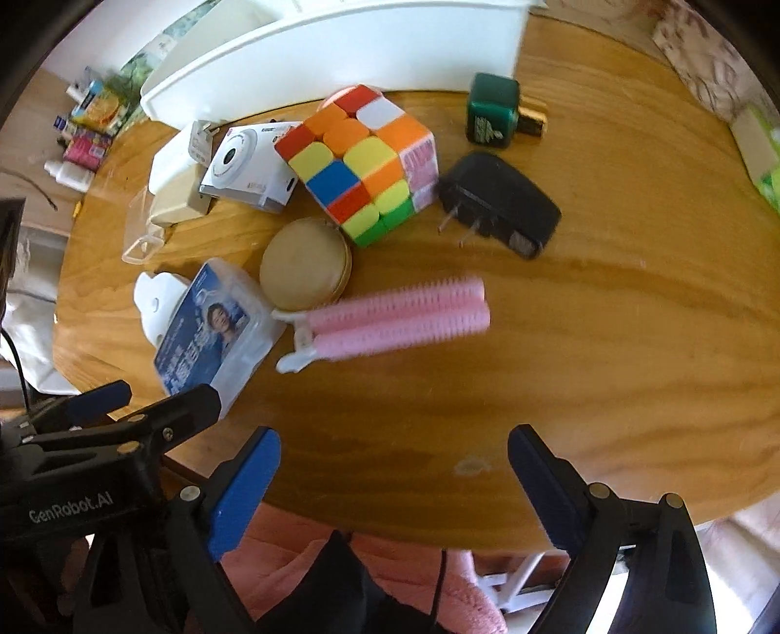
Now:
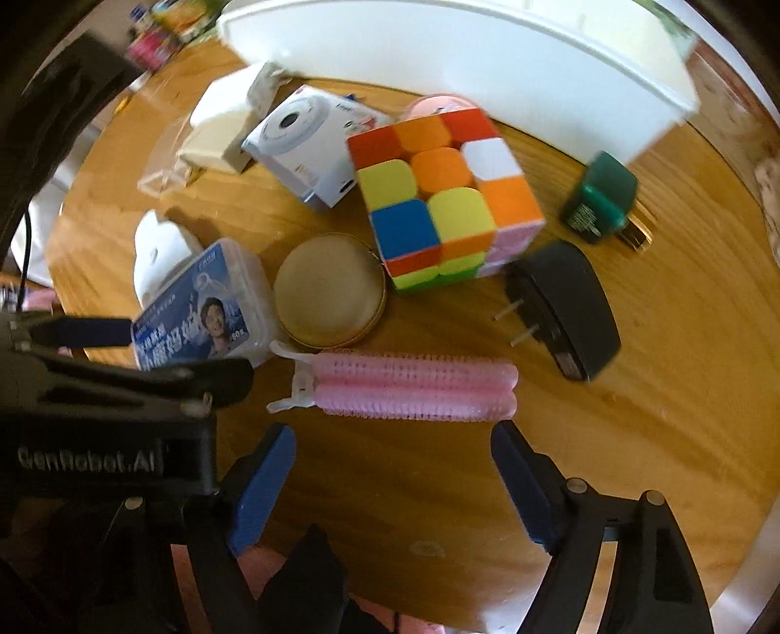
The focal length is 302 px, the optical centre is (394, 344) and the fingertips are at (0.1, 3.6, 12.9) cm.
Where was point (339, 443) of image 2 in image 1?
[351, 387]
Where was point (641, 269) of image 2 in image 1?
[562, 153]
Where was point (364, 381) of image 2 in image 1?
[353, 323]
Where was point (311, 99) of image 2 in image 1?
[240, 134]
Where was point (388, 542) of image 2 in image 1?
[431, 471]
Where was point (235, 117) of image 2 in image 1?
[186, 173]
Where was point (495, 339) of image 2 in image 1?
[451, 251]
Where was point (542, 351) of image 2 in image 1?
[495, 244]
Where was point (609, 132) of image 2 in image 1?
[477, 56]
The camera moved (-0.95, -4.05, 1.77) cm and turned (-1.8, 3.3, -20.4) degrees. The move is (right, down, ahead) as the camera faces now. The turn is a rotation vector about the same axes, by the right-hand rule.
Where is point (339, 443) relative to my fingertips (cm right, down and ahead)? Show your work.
Same point in image 1: (351, 387)
Lens distortion: small
Without the rotation = (351, 387) rotated by (1.8, -3.3, 20.4) degrees = (323, 357)
Parallax in y = 357 − 443 = -86 px
Pixels from centre = 357 − 344 = 13 px
Depth = (focal length × move down − pixels from centre × move ahead) / parallax = (302 × (-4.05) − 13 × 1.77) / (-86) = (-1223.1 − 23.01) / (-86) = -1246.11 / (-86) = 14.5 cm
Right of the camera ≈ -2.8 cm
Down from the camera ≈ 5.0 cm
From the fingertips = (right, down, depth) − fingertips = (-2.8, 5.0, 14.5) − (0.1, 3.6, 12.9) = (-2.9, 1.4, 1.6) cm
Between the fingers? maybe
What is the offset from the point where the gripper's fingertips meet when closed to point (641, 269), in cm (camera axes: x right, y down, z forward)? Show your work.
Same point in image 1: (562, 153)
Lens distortion: too large to triangulate
Depth by eye ≈ 13.0 cm
Right of the camera ≈ 14.7 cm
Down from the camera ≈ -4.5 cm
From the fingertips = (right, down, depth) − fingertips = (14.7, -4.5, 13.0) − (0.1, 3.6, 12.9) = (14.6, -8.1, 0.1) cm
Between the fingers? no
